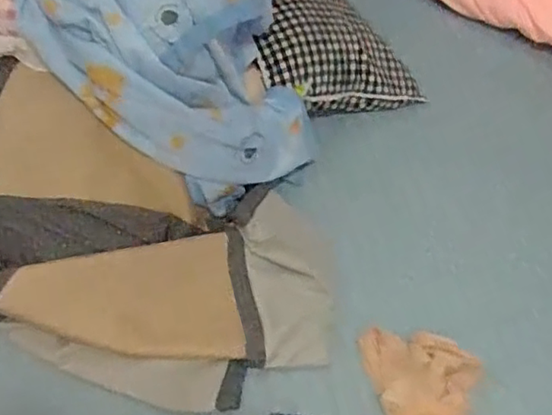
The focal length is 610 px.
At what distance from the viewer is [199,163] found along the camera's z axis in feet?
3.318

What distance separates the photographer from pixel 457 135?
1326 mm

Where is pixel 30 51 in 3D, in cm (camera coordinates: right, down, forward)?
(-40.8, -25.8, 96.0)

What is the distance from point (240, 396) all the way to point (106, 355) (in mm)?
208

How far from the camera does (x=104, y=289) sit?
0.951m

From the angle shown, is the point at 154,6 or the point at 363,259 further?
the point at 363,259

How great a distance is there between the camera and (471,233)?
1305 millimetres

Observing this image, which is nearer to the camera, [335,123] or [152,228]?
[152,228]

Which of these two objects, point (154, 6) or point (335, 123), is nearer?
point (154, 6)

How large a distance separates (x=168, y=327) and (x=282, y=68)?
50.9 cm

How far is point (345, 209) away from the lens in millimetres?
1336

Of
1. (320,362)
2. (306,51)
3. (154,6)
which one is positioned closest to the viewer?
(154,6)

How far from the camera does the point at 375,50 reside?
4.088 feet

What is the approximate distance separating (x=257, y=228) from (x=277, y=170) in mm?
115

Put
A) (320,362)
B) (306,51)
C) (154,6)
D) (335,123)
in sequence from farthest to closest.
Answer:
(335,123) > (306,51) > (320,362) > (154,6)

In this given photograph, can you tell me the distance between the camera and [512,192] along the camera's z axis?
4.269 ft

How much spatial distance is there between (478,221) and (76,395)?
33.42 inches

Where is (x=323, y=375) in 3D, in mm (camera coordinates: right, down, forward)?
(68, 243, 939)

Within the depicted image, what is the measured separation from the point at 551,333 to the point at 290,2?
80.4 cm

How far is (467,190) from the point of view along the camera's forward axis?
1313mm

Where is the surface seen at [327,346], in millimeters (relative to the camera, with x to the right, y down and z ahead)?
(76, 210, 971)

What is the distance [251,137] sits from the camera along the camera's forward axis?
39.83 inches

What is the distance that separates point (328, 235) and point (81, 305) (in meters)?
0.576
